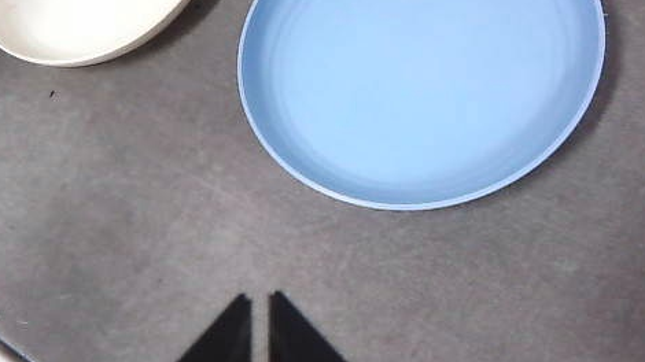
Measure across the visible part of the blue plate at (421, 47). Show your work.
Actual size ≈ 19.7 cm
Edge pixels: (239, 51), (603, 51)
Size in the image = 603 - 239 = 364 px
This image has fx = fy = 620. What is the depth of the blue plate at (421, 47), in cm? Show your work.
Distance from the camera = focal length * actual size / size in the image = 620 * 19.7 / 364 = 33.6 cm
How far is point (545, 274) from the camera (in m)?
0.312
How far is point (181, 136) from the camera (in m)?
0.402
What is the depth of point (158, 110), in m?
0.415
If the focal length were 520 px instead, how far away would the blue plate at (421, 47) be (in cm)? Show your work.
Distance from the camera = focal length * actual size / size in the image = 520 * 19.7 / 364 = 28.1 cm
